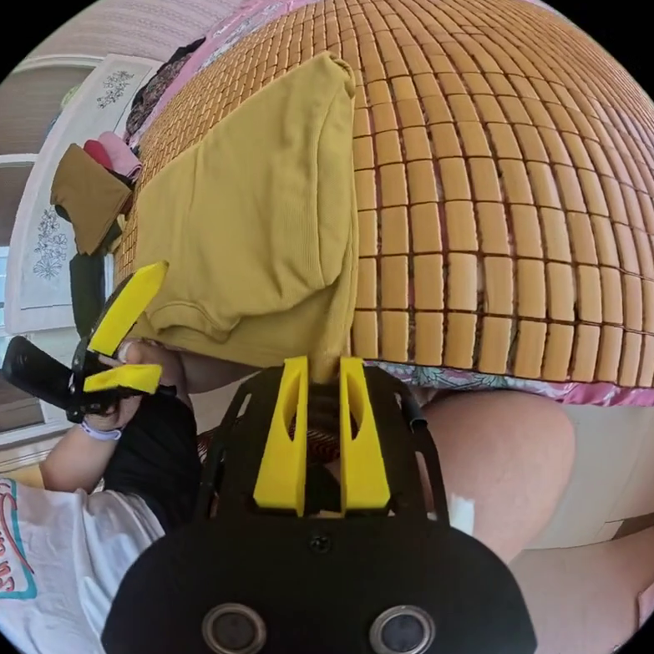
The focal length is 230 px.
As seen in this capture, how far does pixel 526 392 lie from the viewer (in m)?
0.131

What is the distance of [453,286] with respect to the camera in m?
0.136

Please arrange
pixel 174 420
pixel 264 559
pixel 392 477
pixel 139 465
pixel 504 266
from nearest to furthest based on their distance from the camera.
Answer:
pixel 264 559 < pixel 392 477 < pixel 504 266 < pixel 139 465 < pixel 174 420

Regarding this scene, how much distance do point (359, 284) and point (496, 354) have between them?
10.4cm

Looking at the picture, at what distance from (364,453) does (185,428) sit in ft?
1.323

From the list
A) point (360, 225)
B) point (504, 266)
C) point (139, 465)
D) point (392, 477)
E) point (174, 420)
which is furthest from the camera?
point (174, 420)

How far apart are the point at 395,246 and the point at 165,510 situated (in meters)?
0.386

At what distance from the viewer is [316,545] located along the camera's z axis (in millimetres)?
38

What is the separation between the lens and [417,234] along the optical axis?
14.6 centimetres

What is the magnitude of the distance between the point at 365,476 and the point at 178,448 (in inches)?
14.82

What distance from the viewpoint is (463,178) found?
128 millimetres

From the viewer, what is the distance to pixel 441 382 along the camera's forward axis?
0.162 m

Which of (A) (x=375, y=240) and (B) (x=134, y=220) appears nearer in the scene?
(A) (x=375, y=240)

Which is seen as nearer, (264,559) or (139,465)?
(264,559)

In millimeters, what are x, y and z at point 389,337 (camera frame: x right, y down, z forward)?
(43, 7, 158)

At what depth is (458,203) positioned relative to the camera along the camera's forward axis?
132mm

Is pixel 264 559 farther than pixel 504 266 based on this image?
No

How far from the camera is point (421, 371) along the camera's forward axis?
0.163 m

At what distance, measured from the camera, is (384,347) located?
0.526 ft

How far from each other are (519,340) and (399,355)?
0.081 metres

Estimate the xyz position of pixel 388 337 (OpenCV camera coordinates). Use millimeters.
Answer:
(43, 6, 158)

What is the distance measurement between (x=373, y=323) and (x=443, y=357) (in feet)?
0.173

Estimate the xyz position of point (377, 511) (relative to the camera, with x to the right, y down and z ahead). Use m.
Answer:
(0.014, 0.049, 0.050)
